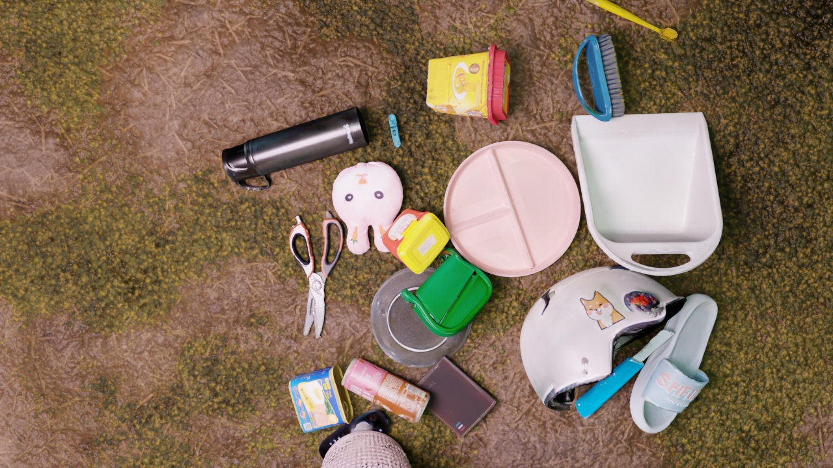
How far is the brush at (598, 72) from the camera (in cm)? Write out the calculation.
Edge pixels: (588, 35), (605, 121)
True size parallel to the image plane ≈ 14.4 cm
Size in the image = √((605 - 588)² + (121 - 35)²) = 88 px
Focal length ≈ 600 px
Depth = focal length · true size / size in the image = 600 · 14.4 / 88 = 98.2 cm
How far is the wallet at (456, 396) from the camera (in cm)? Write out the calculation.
Edge pixels: (426, 374), (480, 421)
True size parallel to the image plane ≈ 12.4 cm
Size in the image = √((480 - 426)² + (421 - 374)²) = 72 px
Depth = focal length · true size / size in the image = 600 · 12.4 / 72 = 103.3 cm
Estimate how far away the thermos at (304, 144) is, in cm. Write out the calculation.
Edge pixels: (228, 176), (365, 125)
True size parallel to the image plane ≈ 25.0 cm
Size in the image = √((365 - 228)² + (176 - 125)²) = 146 px
Depth = focal length · true size / size in the image = 600 · 25.0 / 146 = 102.7 cm
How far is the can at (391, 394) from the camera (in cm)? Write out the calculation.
Edge pixels: (346, 370), (425, 409)
True size parallel to the image plane ≈ 15.1 cm
Size in the image = √((425 - 346)² + (409 - 370)²) = 88 px
Depth = focal length · true size / size in the image = 600 · 15.1 / 88 = 103.0 cm
